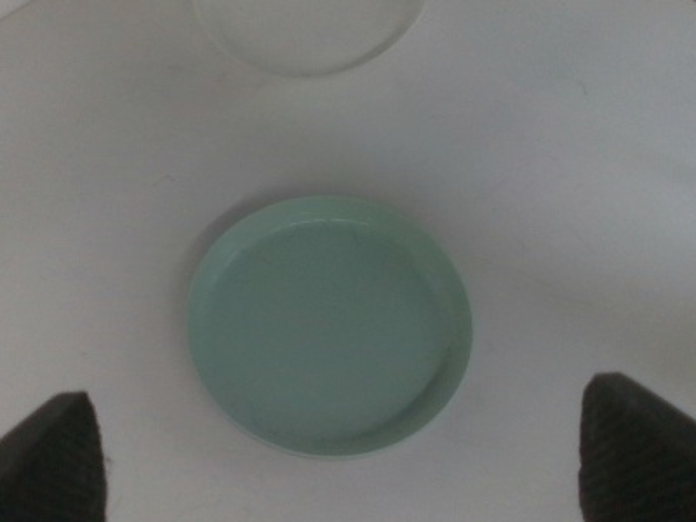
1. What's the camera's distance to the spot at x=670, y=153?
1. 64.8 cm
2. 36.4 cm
1
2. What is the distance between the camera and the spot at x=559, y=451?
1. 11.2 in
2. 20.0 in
2
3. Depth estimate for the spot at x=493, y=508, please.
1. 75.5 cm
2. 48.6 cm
2
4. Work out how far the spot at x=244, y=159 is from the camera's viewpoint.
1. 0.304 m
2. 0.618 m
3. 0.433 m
2
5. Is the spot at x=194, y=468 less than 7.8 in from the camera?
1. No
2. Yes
1
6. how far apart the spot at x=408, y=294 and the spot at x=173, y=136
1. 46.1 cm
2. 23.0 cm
2
